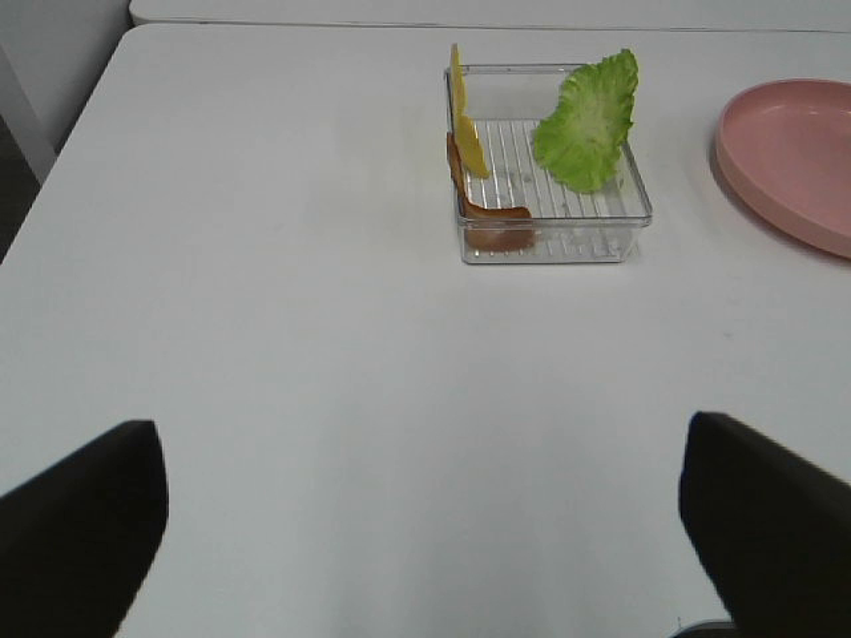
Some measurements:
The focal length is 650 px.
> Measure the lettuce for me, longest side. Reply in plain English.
Roughly 10.0 centimetres at its longest.
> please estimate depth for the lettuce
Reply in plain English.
Approximately 51.1 centimetres.
